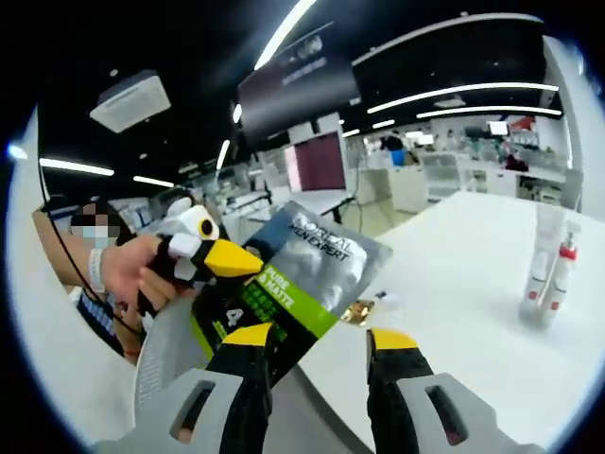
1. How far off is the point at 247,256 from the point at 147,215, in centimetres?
Roughly 566.3 centimetres in a straight line.
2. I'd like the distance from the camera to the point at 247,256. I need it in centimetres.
Somewhere near 15.6 centimetres.
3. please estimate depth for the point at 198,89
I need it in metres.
Close to 1.809 metres.
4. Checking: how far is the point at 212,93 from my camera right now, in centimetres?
About 205.0 centimetres from the camera.
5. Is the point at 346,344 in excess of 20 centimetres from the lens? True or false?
true
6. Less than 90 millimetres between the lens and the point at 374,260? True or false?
false
